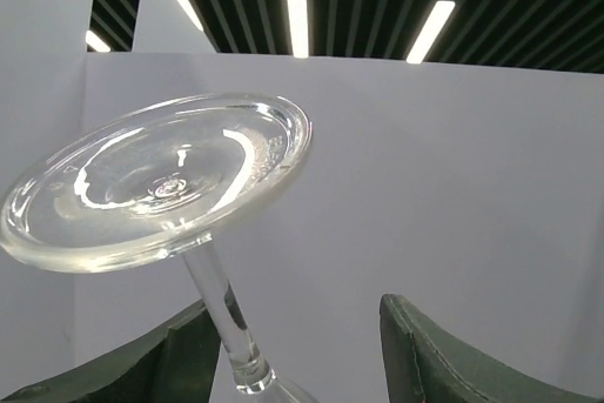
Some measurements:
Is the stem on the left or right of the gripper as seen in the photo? left
